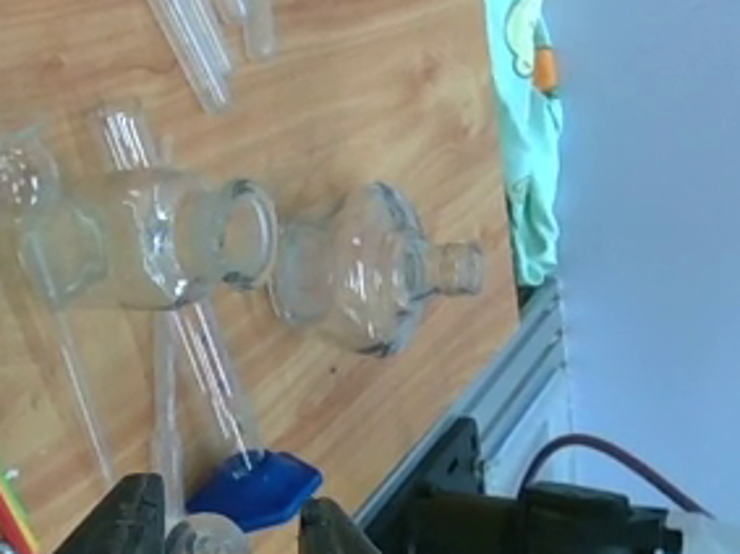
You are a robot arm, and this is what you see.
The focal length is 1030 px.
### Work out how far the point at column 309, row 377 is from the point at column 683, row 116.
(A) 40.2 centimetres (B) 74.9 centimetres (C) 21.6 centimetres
(A) 40.2 centimetres

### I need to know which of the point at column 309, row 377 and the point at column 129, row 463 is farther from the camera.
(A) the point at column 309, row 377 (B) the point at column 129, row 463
(A) the point at column 309, row 377

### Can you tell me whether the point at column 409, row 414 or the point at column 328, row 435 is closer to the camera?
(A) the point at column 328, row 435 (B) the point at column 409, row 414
(A) the point at column 328, row 435

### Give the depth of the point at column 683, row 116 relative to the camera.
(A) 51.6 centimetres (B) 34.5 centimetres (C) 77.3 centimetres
(C) 77.3 centimetres

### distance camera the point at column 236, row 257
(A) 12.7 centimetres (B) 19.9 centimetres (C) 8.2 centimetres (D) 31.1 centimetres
(D) 31.1 centimetres

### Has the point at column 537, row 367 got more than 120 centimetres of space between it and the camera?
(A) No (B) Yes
(A) No

